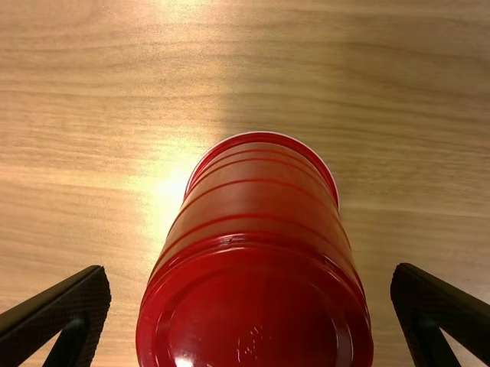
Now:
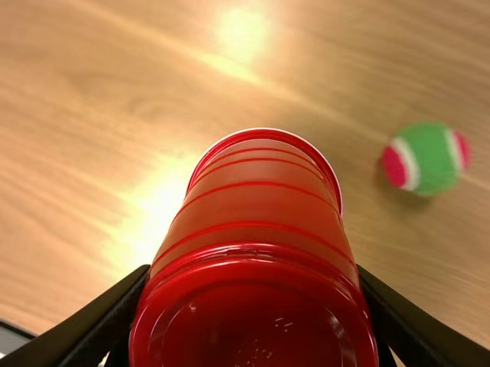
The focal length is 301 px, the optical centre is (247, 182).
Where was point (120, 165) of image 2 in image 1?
out of view
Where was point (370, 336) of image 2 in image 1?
on the gripper
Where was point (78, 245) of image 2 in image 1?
out of view
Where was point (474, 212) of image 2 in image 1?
[399, 252]
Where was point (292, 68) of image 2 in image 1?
[35, 135]
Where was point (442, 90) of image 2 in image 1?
[279, 80]
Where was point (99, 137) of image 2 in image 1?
out of view
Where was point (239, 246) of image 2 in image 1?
moved
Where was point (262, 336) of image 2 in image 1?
moved
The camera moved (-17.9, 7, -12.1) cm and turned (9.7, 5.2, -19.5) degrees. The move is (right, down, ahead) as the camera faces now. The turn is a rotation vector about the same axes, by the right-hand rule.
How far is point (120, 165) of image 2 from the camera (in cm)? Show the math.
In image 1: out of view, so can't triangulate
Depth ≈ 30.6 cm
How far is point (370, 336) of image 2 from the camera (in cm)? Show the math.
In image 1: it moves with the camera, so can't triangulate
Depth ≈ 6.4 cm
